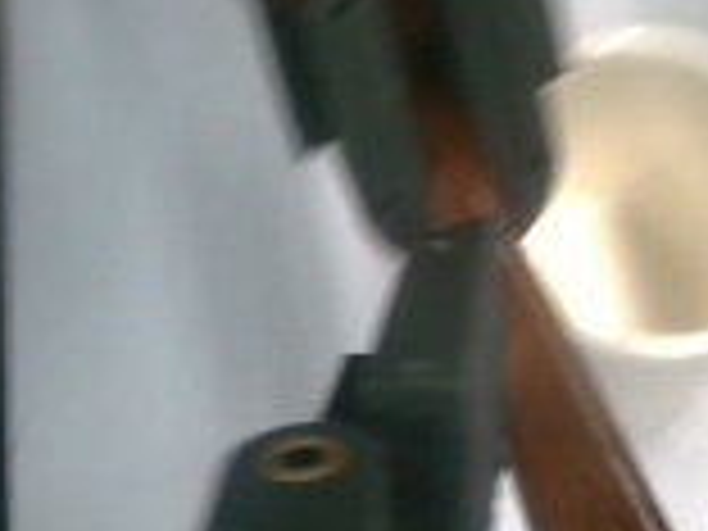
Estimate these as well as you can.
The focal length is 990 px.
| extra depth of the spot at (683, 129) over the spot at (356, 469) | 0.116 m |
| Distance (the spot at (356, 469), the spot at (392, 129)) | 0.067 m |
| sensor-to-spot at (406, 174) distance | 0.132 m |
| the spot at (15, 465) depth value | 0.223 m |
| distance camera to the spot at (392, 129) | 0.128 m |
